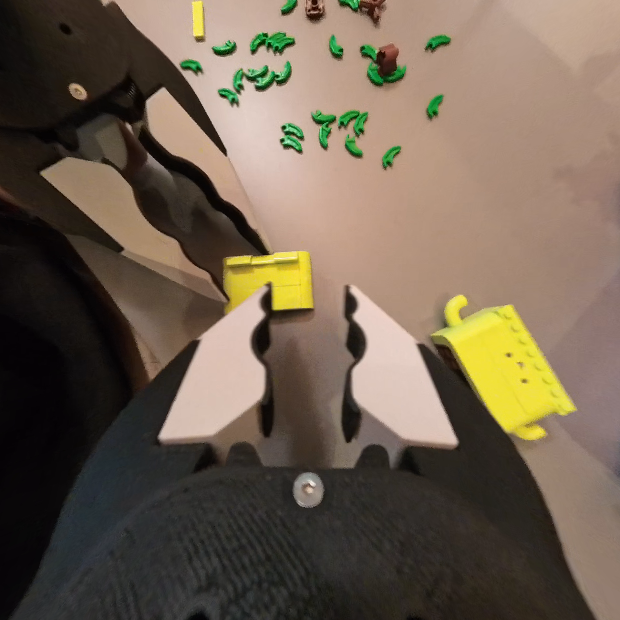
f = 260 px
Question: the depth at the smooth grey-beige desk at column 436, row 218?
Answer: 18.6 cm

Question: distance from camera to the thin yellow bar at column 198, row 20?
Answer: 21.1 cm

Question: What's the range from the camera to the point at column 139, row 407?
Answer: 7.0 cm

Question: From where the camera stands, is the point at column 540, row 155 or the point at column 214, row 461 closer?
Answer: the point at column 214, row 461

Question: Need depth of the point at column 315, row 278 from the camera.
Answer: 18.8 cm

Question: How far off is the point at column 528, row 435 from whoever took this picture?
Answer: 15.4 cm

Question: Which is nearer to us in this shot, the point at column 392, row 280 or the point at column 532, row 493?
Answer: the point at column 532, row 493

Question: How far would I have to move to get from the smooth grey-beige desk at column 436, row 218 to the point at column 392, row 280 in a straight line?
Answer: 5.6 cm

